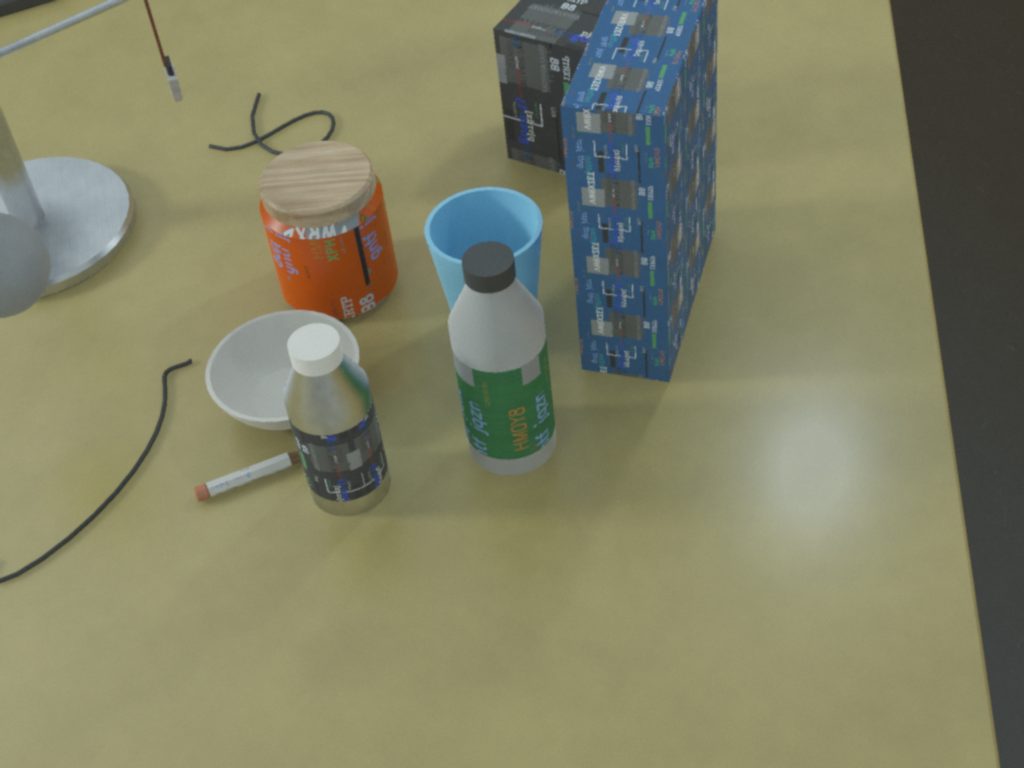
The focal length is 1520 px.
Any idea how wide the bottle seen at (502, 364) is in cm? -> roughly 5.5 centimeters
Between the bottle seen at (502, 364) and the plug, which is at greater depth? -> the plug
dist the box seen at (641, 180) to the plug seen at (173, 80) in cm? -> roughly 40.2 centimeters
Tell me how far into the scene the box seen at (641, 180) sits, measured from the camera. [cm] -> roughly 87.5 centimeters
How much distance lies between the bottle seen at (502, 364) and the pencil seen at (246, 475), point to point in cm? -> roughly 19.4 centimeters
